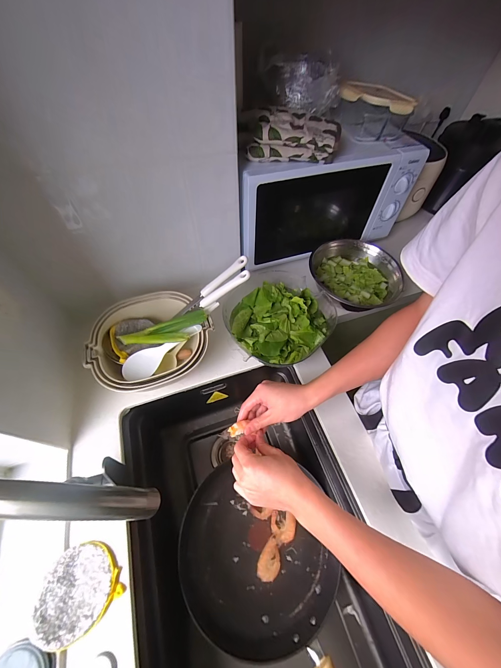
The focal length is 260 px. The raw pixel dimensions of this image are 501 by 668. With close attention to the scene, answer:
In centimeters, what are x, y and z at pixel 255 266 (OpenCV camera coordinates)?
(1.5, -18.8, 70.0)

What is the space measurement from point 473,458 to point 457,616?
0.472 feet

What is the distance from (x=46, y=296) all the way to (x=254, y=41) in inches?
27.11

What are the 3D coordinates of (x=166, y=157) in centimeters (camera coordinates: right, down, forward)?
(-14.6, -30.8, 44.3)

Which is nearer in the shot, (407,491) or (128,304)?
(407,491)

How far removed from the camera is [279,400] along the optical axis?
0.432m

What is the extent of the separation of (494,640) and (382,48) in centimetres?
114.0

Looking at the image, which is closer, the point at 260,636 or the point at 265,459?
the point at 265,459

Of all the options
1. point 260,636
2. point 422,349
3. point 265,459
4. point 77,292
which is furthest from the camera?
point 77,292

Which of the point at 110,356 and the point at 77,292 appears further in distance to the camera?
the point at 77,292

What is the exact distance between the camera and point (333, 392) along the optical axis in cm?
43.0

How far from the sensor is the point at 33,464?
0.496 meters

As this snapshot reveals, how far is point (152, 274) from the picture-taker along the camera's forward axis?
644mm

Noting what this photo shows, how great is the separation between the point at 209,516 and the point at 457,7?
1503 mm

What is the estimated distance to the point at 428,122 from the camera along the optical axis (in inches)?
38.07

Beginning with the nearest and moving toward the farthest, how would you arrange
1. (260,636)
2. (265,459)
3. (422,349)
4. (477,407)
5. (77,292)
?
1. (477,407)
2. (422,349)
3. (265,459)
4. (260,636)
5. (77,292)

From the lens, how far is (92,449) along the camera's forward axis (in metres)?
0.507

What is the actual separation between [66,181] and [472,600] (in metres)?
0.795

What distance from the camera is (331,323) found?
22.76 inches

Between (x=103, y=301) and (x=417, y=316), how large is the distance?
27.16 inches

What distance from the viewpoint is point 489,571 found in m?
0.254

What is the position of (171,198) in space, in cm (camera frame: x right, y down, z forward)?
(-15.9, -27.7, 52.0)

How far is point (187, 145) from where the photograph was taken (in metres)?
0.423
